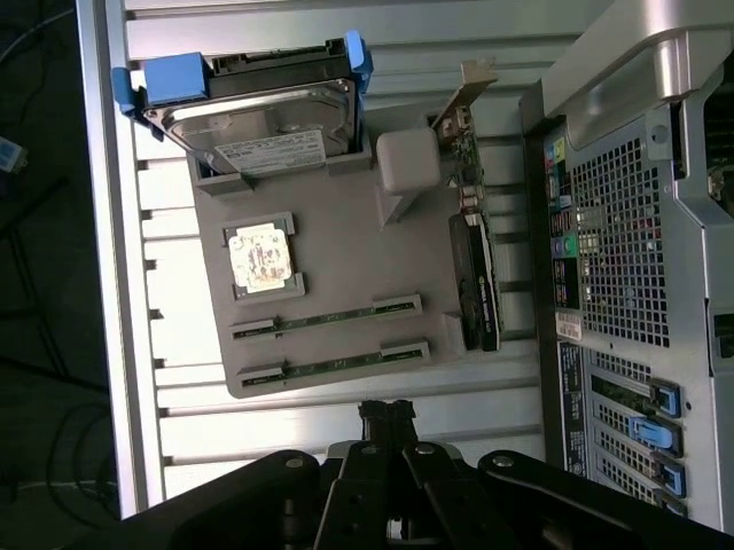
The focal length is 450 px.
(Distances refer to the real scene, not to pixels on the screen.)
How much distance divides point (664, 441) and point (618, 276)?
93 millimetres

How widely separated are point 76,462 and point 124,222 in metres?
1.134

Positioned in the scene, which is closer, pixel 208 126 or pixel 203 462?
pixel 208 126

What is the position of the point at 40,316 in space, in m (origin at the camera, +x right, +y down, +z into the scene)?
(-0.835, 0.093, 1.148)

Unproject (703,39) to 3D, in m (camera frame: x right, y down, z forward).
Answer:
(0.152, -0.109, 0.201)

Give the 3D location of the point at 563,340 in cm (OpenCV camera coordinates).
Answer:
(15.5, 4.7, 35.1)

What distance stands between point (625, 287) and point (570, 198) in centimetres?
8.3

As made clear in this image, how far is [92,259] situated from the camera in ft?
3.757

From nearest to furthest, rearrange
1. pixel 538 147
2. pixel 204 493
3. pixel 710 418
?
pixel 204 493
pixel 710 418
pixel 538 147

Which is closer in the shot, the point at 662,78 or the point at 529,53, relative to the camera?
the point at 662,78

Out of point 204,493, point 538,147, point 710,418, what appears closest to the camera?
point 204,493

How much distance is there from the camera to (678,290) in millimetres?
217

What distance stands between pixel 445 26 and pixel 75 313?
3.817 feet

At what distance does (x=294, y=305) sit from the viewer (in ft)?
1.160

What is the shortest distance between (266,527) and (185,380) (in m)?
0.298

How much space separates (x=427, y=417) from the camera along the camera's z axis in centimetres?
36.6

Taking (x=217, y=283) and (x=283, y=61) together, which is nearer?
(x=283, y=61)

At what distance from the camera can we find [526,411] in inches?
14.49

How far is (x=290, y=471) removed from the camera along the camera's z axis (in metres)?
0.096

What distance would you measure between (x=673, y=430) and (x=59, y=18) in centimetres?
153.1

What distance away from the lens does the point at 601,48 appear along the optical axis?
0.781ft

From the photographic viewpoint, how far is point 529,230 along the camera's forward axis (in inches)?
14.00

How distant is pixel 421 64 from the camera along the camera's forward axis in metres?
0.366
